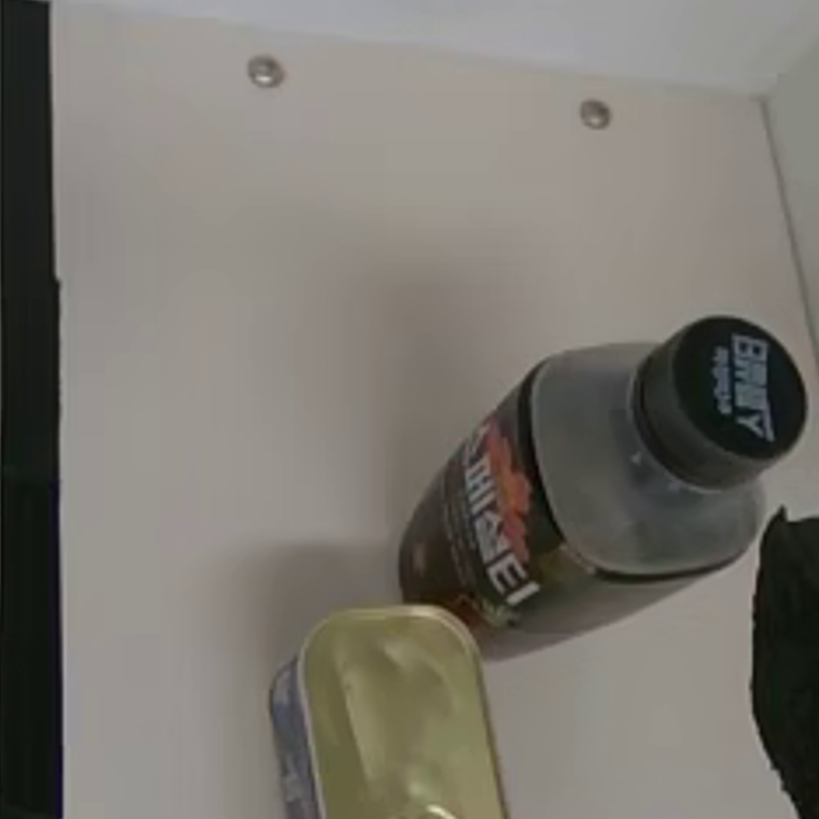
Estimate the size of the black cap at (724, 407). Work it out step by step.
Real size: about 3.7 cm
Edge pixels: (676, 335), (763, 466)
Apparent size = sqrt((763 - 676)^2 + (466 - 335)^2) = 157 px
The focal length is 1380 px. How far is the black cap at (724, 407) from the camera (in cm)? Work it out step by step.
Distance = focal length * real size / apparent size = 1380 * 3.7 / 157 = 32.5 cm
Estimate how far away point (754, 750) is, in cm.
48.5
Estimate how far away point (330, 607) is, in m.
0.452
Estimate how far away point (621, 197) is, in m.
0.555
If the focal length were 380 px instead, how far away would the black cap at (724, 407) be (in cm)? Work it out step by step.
Distance = focal length * real size / apparent size = 380 * 3.7 / 157 = 9.0 cm
